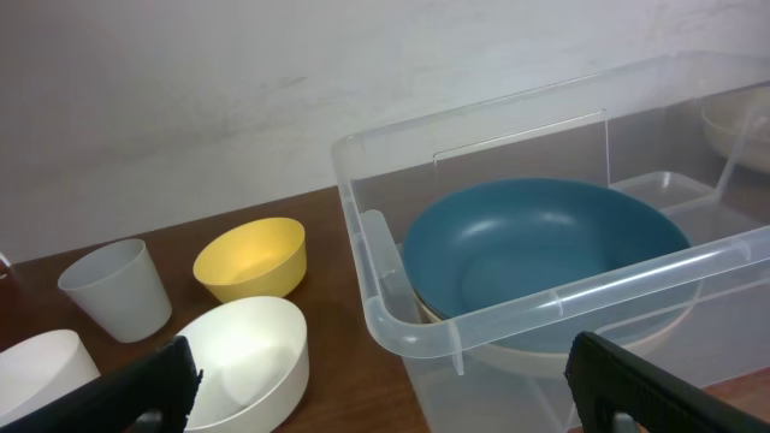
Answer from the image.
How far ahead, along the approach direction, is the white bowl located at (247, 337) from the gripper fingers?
about 0.188 m
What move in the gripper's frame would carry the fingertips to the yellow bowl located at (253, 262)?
left: 0.153 m / down: 0.171 m / forward: 0.307 m
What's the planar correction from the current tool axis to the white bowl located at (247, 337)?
left: 0.121 m / down: 0.171 m
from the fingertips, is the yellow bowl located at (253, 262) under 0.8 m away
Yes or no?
yes
